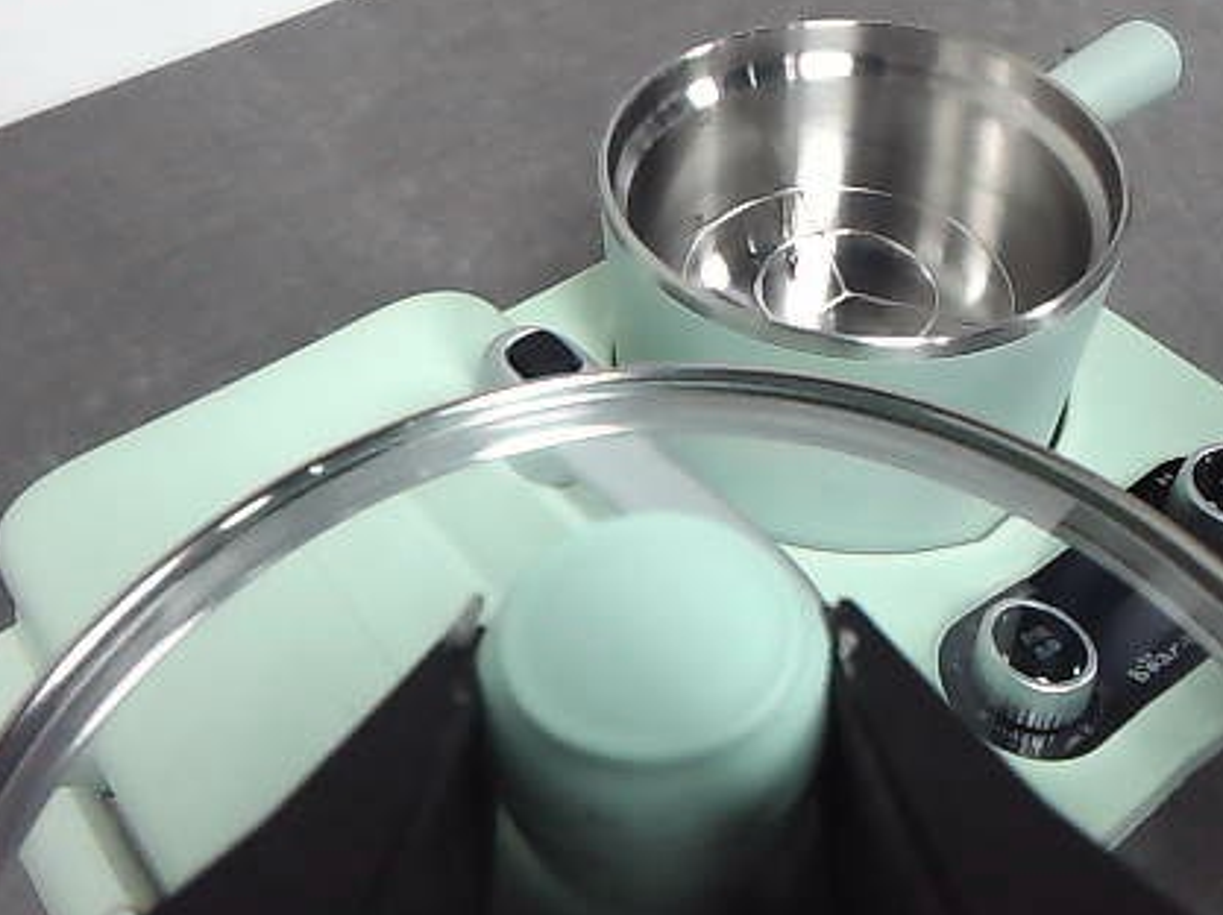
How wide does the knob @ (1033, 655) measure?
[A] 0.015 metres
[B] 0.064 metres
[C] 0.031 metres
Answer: [C] 0.031 metres
